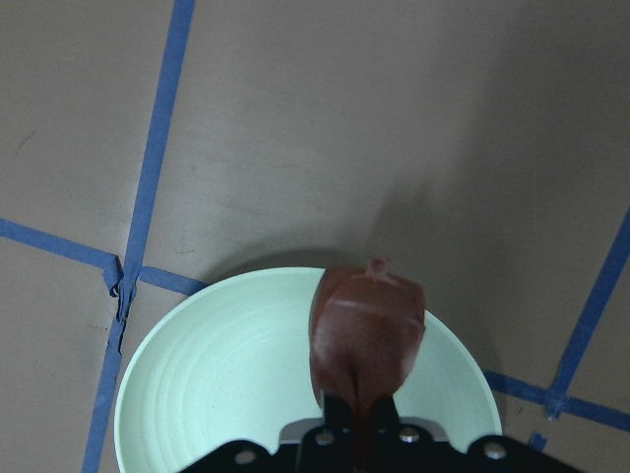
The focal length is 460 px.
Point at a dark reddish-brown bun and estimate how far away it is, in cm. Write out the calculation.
Position in the image: (365, 331)
Opposite edges: (310, 346), (406, 377)
Span in the image = √((406 - 310)² + (377 - 346)²) = 101 px
Real span ≈ 3.4 cm
Depth = focal length · real span / span in the image = 460 · 3.4 / 101 = 15.5 cm
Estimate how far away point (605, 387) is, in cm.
24.1
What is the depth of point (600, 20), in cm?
20.5
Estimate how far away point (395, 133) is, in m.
0.223
